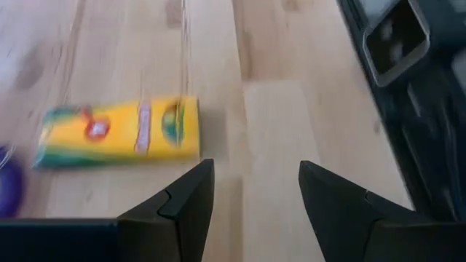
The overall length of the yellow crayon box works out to 10.2 cm.
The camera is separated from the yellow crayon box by 14.1 cm.
